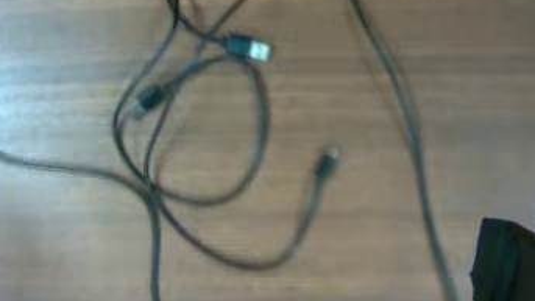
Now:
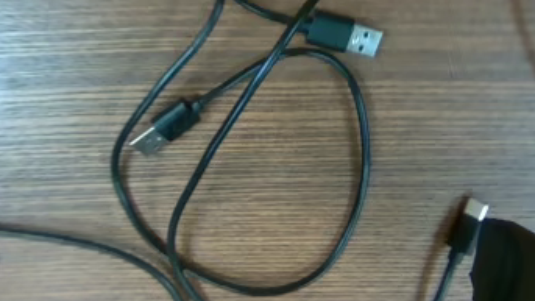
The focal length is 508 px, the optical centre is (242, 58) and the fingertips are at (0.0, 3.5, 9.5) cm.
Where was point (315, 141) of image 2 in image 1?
[234, 112]
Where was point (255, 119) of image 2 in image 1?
[198, 98]
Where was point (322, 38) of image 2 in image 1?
[235, 50]
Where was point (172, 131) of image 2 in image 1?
[149, 104]
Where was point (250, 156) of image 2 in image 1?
[195, 121]
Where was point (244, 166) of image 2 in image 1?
[191, 127]
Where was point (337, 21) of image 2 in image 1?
[243, 40]
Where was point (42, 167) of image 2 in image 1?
[72, 129]
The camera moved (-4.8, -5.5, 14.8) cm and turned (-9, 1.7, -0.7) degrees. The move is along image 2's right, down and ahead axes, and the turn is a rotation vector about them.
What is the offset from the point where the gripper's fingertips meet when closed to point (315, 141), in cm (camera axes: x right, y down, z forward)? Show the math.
Match in image 1: (234, 112)
Lens distortion: small
Without the rotation = (234, 112) rotated by (9, -1.7, 0.7) degrees = (219, 32)
Parallax in y = 32 - 141 = -109 px
Pixels from centre = 32 - 58 = -26 px
Depth = (focal length · move down - pixels from centre · move ahead) / parallax = (508 · (-5.5) - (-26) · 14.8) / (-109) = (-2794 - (-384.8)) / (-109) = -2409.2 / (-109) = 22.1 cm
Right of the camera = (x - centre x) · depth / focal length = (315 - 242) · 22.1 / 508 = 3.2 cm
Down from the camera = (y - centre y) · depth / focal length = (141 - 58) · 22.1 / 508 = 3.6 cm
Offset = (right, down, depth) - fingertips = (3.2, 3.6, 22.1) - (0.0, 3.5, 9.5) = (3.2, 0.1, 12.6) cm
Is that point where the fingertips would close? no
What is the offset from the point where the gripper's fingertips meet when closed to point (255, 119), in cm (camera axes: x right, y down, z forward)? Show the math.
Match in image 1: (198, 98)
Lens distortion: small
Without the rotation = (198, 98) rotated by (9, -1.7, 0.7) degrees = (183, 17)
Parallax in y = 17 - 119 = -102 px
Pixels from centre = 17 - 58 = -41 px
Depth = (focal length · move down - pixels from centre · move ahead) / parallax = (508 · (-5.5) - (-41) · 14.8) / (-102) = (-2794 - (-606.8)) / (-102) = -2187.2 / (-102) = 21.4 cm
Right of the camera = (x - centre x) · depth / focal length = (255 - 242) · 21.4 / 508 = 0.5 cm
Down from the camera = (y - centre y) · depth / focal length = (119 - 58) · 21.4 / 508 = 2.6 cm
Offset = (right, down, depth) - fingertips = (0.5, 2.6, 21.4) - (0.0, 3.5, 9.5) = (0.5, -0.9, 11.9) cm
Is that point where the fingertips would close? no
